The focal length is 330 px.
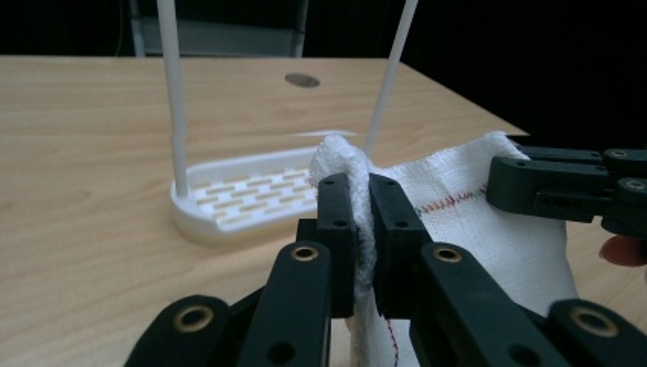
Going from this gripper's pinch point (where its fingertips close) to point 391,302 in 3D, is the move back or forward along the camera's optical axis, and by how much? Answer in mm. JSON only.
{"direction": "back", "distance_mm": 37}

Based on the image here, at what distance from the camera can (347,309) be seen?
0.07 m

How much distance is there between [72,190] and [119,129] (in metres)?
0.09

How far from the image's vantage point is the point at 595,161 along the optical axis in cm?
13.5

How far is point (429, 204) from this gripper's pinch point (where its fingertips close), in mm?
48

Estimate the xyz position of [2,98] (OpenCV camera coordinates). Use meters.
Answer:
(-0.308, -0.082, 0.316)

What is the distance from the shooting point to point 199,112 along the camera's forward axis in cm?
36.5

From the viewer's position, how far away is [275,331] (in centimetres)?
4.7

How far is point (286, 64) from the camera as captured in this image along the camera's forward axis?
54.3 cm

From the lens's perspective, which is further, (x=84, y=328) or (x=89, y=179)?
(x=89, y=179)

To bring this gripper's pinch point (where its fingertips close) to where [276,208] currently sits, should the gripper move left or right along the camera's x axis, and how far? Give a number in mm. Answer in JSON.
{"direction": "left", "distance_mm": 43}

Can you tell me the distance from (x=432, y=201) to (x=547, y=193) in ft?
0.14

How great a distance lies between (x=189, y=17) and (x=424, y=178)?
183.0 centimetres

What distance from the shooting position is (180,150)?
198mm

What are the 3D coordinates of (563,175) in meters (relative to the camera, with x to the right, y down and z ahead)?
(0.094, -0.003, 0.129)

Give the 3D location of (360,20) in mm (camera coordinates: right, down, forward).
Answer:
(247, -1089, 2206)

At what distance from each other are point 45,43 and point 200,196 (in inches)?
60.05

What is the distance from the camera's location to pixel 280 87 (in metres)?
0.46

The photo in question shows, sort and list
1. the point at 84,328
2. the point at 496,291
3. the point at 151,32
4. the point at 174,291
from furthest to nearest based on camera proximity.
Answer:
1. the point at 151,32
2. the point at 174,291
3. the point at 84,328
4. the point at 496,291

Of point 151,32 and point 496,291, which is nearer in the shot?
point 496,291

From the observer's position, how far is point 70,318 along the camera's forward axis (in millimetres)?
166

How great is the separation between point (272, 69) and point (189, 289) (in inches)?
15.81

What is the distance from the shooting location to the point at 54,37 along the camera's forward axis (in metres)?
1.23

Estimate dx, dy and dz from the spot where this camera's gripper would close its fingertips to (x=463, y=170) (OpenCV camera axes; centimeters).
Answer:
(5.4, -1.4, 3.7)

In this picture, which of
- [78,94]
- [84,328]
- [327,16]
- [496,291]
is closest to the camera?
[496,291]

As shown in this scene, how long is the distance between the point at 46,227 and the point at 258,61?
15.77 inches

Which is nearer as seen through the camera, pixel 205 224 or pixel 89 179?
pixel 205 224
